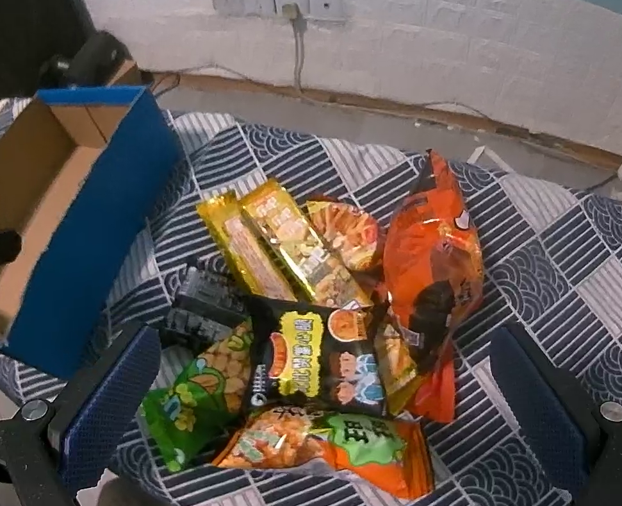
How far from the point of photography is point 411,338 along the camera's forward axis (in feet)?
0.93

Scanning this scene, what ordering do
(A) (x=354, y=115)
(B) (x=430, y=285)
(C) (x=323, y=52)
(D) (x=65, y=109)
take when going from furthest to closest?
1. (A) (x=354, y=115)
2. (C) (x=323, y=52)
3. (D) (x=65, y=109)
4. (B) (x=430, y=285)

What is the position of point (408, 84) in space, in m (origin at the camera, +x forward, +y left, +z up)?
(0.883, -0.237, 0.409)

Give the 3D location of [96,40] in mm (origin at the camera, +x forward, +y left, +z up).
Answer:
(959, 674, 634)

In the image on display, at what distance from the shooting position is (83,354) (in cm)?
35.4

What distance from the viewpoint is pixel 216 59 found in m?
1.00

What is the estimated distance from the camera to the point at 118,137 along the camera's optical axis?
13.78 inches

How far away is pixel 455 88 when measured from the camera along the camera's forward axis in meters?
0.84

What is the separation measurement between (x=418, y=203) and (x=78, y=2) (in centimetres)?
123.3

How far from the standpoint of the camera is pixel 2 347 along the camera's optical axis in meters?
0.25

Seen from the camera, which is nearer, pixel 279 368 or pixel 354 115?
pixel 279 368

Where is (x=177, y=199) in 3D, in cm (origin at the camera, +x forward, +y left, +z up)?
(42.6, 15.1, 5.8)

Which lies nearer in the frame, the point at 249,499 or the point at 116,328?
the point at 249,499

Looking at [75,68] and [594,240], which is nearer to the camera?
[594,240]

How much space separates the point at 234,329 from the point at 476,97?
0.82m

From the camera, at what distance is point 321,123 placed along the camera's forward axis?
981 mm

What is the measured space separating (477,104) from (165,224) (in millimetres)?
791

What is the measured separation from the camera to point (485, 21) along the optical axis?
65.9 cm

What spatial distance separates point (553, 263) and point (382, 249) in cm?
19.9

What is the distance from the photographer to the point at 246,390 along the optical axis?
27.3cm

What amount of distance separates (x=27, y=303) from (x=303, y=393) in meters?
0.24

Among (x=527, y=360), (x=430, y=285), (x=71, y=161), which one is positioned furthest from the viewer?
(x=71, y=161)

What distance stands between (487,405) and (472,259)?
0.15 meters
